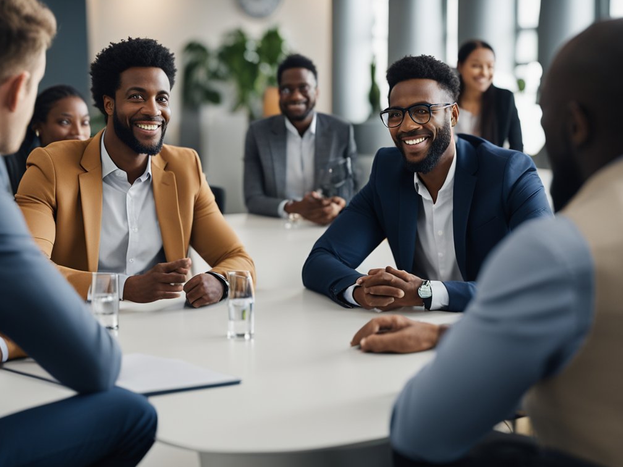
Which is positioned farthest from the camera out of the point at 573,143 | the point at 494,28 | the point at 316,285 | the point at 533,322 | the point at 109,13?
the point at 109,13

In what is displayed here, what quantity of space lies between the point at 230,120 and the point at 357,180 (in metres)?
3.68

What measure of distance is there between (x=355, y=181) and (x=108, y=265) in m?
2.01

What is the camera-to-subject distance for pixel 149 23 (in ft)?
32.9

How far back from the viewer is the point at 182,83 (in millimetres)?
10307

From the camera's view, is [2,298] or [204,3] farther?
[204,3]

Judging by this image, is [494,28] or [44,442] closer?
[44,442]

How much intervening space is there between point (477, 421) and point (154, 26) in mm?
9850

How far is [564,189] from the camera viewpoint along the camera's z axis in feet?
3.71

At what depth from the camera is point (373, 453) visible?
1869mm

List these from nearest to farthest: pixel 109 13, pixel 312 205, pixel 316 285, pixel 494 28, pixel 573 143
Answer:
pixel 573 143 < pixel 316 285 < pixel 312 205 < pixel 494 28 < pixel 109 13

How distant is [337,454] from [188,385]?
0.57 meters

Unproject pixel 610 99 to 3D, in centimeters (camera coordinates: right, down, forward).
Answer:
(39, -17, 99)

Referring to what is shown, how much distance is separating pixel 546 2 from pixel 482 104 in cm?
178

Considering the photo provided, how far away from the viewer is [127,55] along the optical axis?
2629 mm

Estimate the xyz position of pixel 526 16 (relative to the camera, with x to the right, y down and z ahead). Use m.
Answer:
(2.02, -2.03, 7.16)

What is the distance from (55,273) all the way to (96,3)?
945 centimetres

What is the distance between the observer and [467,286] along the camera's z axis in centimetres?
201

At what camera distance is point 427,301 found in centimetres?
198

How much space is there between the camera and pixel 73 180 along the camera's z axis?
2.39m

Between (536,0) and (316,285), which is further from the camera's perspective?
(536,0)

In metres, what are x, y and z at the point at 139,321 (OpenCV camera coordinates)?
(-0.44, 0.22, 1.93)

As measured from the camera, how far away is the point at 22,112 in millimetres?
1300
